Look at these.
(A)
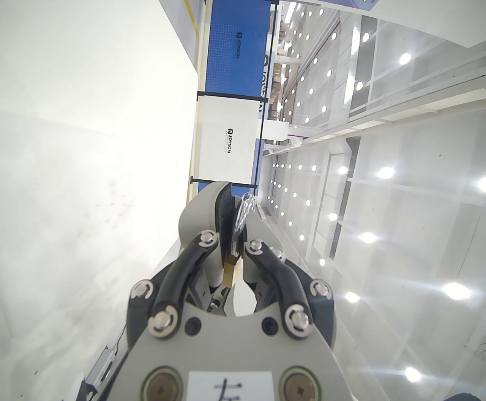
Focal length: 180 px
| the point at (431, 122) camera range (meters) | 4.9 |
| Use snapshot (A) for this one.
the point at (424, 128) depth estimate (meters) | 5.2 |
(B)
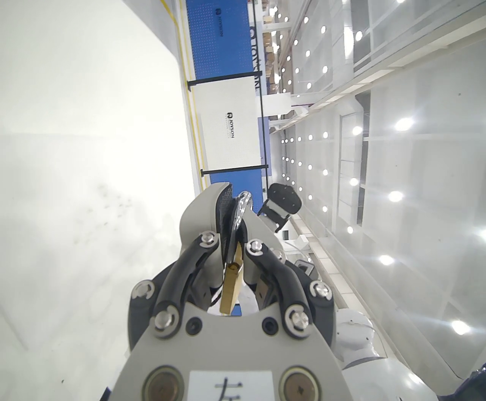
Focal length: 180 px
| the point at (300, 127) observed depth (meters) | 10.6 |
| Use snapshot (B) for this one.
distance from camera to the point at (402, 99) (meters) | 5.7 |
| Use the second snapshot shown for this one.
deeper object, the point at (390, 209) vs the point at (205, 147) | point at (390, 209) |
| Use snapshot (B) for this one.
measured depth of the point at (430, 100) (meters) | 4.9 |
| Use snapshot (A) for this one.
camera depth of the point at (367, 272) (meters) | 6.7 |
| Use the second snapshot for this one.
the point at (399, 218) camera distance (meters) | 6.3 |
